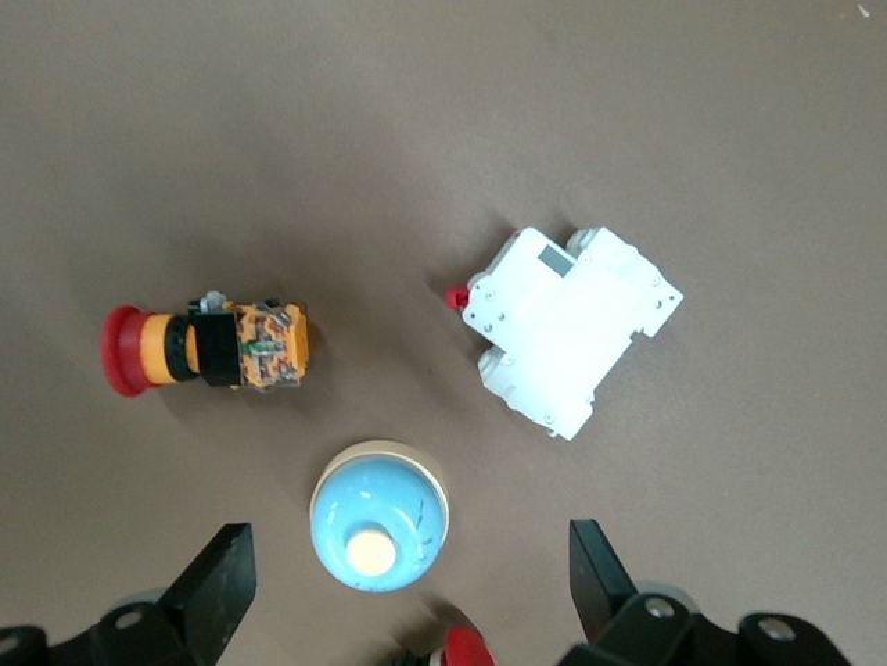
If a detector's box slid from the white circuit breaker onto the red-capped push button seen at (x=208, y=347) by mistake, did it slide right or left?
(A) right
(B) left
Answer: (B) left
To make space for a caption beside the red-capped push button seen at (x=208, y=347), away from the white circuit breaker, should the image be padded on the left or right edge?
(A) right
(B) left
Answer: (B) left
